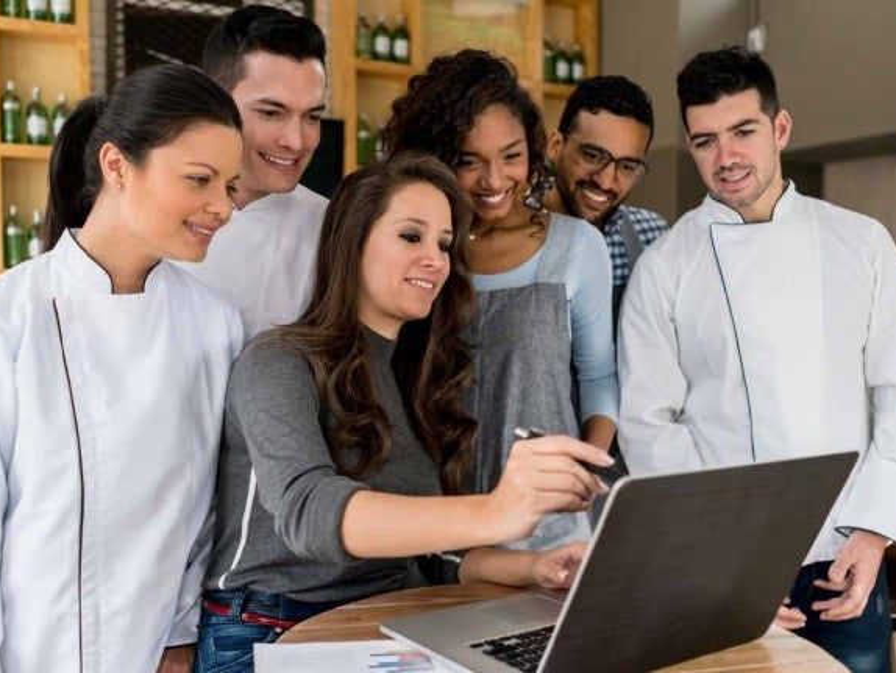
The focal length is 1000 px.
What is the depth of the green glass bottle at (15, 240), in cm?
427.3
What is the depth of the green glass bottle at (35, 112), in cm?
426.2
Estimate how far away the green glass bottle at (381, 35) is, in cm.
490.6
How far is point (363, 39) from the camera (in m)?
4.934
